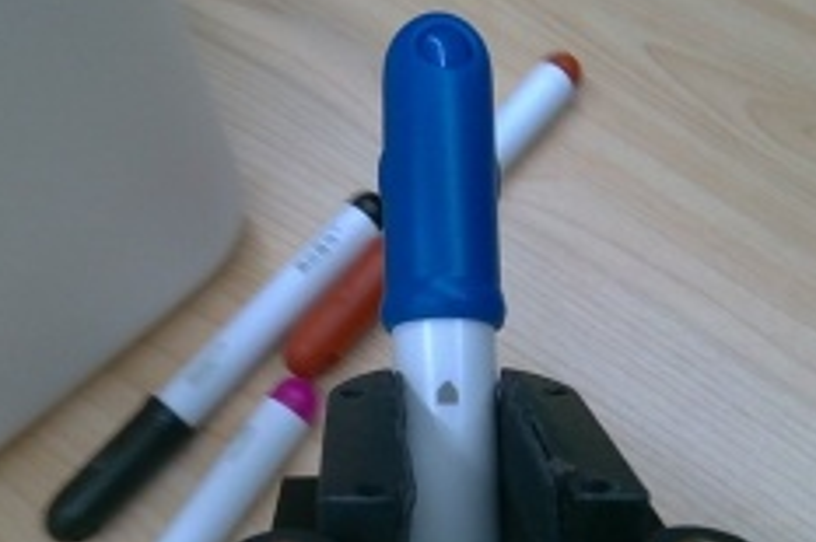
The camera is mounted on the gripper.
<question>From this photo, how wide is the ribbed blue cap? Tell me briefly.</question>
<answer>Looks like 1.7 centimetres.</answer>
